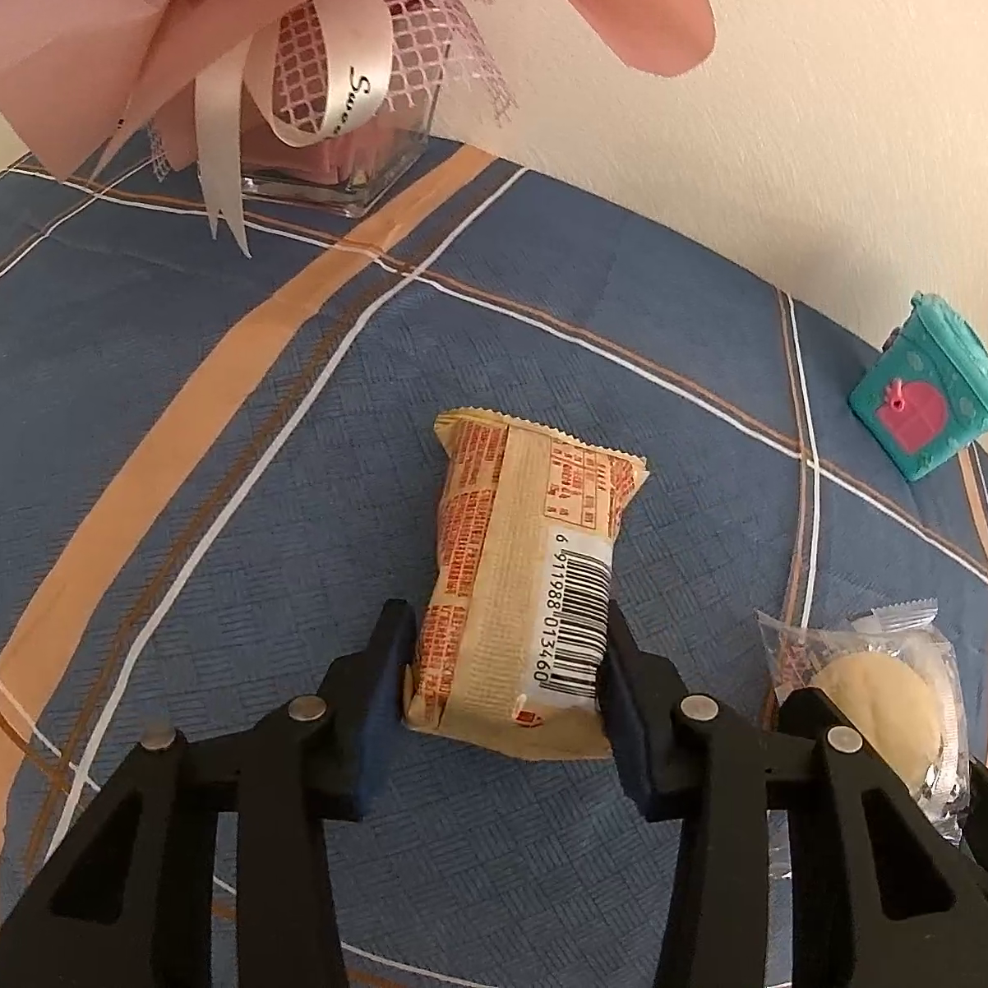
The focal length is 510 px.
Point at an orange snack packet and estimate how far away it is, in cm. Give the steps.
Position in the image: (528, 585)
Edges: (436, 575), (608, 599)
Apparent size = √((608 − 436)² + (599 − 575)²) = 174 px
True size ≈ 3.6 cm
Distance from the camera = focal length × true size ÷ apparent size = 510 × 3.6 ÷ 174 = 10.6 cm
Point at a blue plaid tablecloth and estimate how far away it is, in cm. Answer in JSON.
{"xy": [170, 511], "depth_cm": 13.0}
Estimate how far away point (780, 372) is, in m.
0.231
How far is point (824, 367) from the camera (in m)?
0.252
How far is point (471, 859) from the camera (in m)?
0.104
